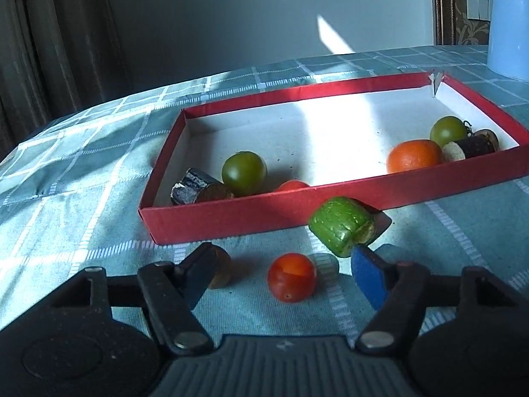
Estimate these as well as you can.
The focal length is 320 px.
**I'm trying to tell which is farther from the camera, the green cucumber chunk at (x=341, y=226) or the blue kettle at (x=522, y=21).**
The blue kettle is more distant.

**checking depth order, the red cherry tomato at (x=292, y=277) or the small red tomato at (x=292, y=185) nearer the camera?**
The nearer one is the red cherry tomato.

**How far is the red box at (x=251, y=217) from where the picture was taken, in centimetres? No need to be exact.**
Maybe 20 cm.

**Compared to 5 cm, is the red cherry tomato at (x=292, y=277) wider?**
no

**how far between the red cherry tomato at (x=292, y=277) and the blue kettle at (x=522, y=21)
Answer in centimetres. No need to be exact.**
56 cm or so.

